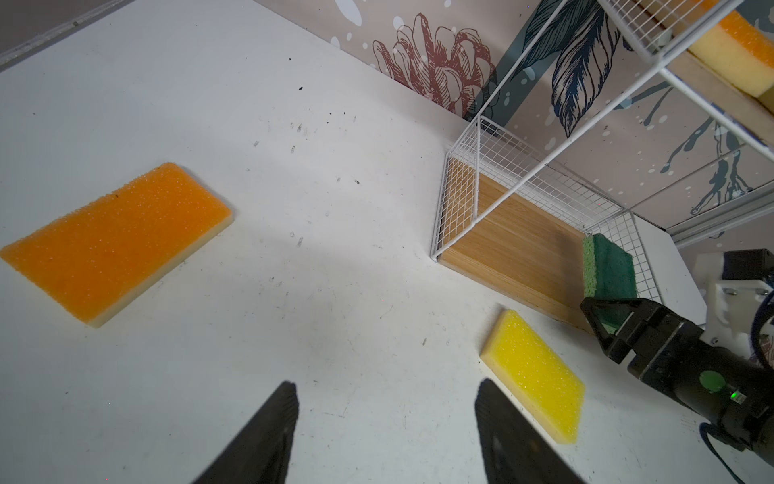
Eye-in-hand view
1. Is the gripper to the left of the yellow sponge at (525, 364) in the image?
yes
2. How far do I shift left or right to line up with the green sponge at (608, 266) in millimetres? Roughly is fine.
right 293
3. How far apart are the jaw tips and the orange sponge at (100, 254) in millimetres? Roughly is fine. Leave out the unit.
223
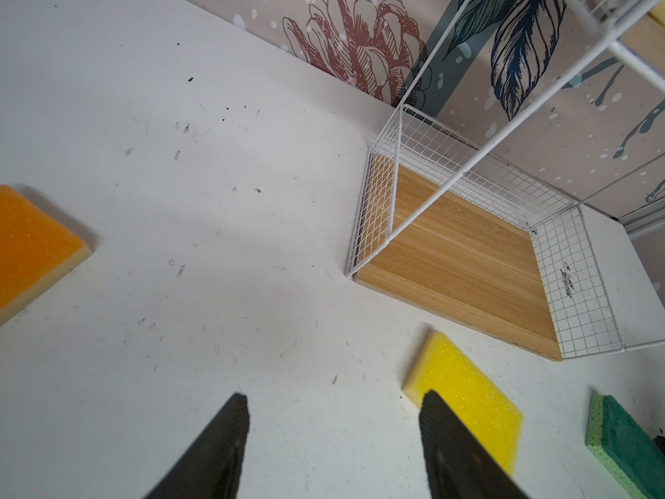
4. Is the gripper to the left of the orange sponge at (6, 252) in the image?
no
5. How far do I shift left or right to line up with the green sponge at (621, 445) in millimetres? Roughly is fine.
right 327
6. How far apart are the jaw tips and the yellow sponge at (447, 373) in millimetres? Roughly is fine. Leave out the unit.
220
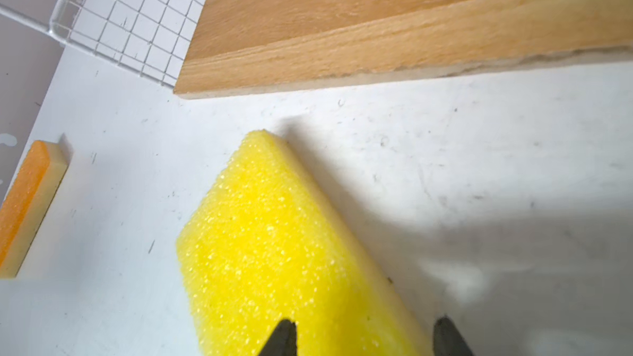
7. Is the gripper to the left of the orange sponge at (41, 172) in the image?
no
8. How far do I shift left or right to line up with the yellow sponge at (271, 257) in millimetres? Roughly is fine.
left 32
